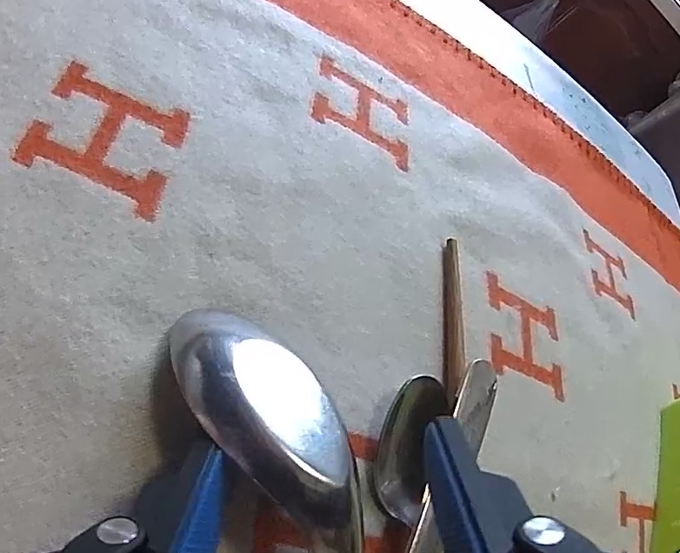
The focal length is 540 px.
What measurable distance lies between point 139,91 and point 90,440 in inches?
4.27

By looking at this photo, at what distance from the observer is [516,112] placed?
29.8 centimetres

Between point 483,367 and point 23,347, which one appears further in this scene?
point 483,367

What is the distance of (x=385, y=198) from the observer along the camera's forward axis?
0.198m

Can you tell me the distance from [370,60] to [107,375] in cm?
18.5

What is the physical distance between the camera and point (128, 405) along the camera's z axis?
118 mm

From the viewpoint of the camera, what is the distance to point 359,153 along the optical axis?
20.1 cm

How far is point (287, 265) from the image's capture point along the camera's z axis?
0.160 meters

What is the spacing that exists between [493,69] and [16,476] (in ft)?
1.058

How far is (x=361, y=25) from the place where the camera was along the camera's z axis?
24.6 cm

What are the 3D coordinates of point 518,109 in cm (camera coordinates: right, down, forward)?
(10.9, -10.2, 30.3)

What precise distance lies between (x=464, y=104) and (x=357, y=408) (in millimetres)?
182

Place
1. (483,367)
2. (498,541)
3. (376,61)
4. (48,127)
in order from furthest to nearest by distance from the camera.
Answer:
(376,61) → (483,367) → (48,127) → (498,541)

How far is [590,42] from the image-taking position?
2.993ft

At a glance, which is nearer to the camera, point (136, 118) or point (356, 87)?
point (136, 118)

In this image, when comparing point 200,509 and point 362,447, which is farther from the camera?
point 362,447

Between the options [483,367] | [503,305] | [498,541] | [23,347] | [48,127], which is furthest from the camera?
[503,305]

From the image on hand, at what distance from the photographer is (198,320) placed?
13.2cm

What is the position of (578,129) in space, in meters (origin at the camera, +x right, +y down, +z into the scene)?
(0.180, -0.111, 0.365)

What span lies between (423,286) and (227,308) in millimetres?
76

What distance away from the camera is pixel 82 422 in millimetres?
110

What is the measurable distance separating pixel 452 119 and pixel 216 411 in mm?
194

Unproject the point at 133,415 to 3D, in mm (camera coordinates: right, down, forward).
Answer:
(-49, 33, 117)
